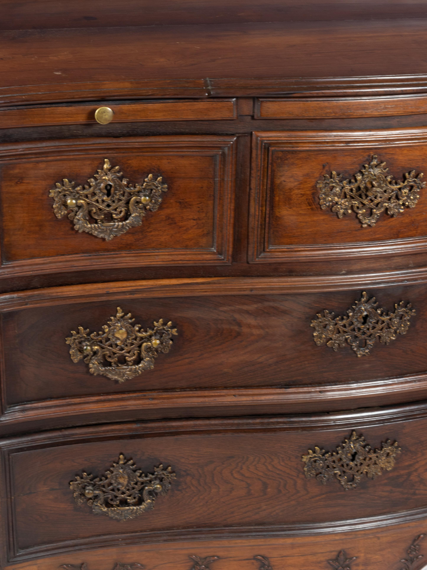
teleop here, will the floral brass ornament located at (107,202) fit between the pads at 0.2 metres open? yes
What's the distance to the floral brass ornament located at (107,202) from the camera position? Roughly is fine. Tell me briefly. Its depth is about 1.3 metres.
